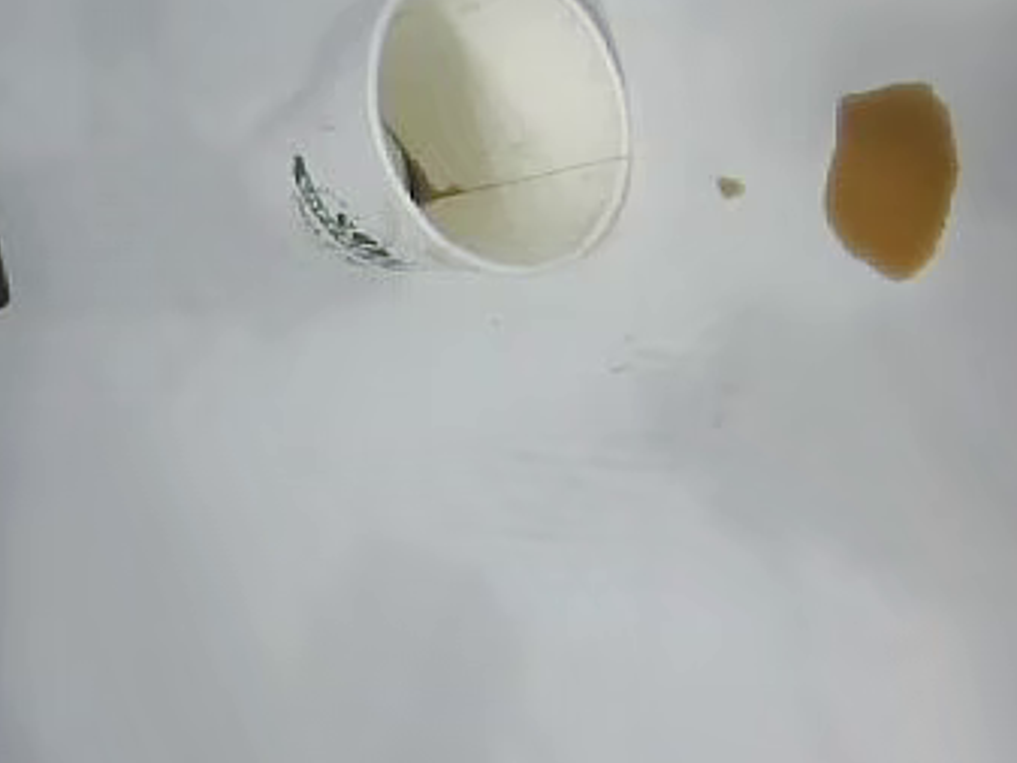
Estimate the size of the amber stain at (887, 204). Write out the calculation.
Physical span ≈ 4.6 cm
Edge pixels: (877, 270), (908, 86)
Span in pixels = √((908 − 877)² + (270 − 86)²) = 187 px
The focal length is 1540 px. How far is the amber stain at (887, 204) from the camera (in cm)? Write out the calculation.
Distance from the camera = focal length × physical span / span in pixels = 1540 × 4.6 / 187 = 37.9 cm
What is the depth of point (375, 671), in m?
0.537
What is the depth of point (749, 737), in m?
0.428
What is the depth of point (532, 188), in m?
0.480
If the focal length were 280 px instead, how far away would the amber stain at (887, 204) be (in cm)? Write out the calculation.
Distance from the camera = focal length × physical span / span in pixels = 280 × 4.6 / 187 = 6.9 cm
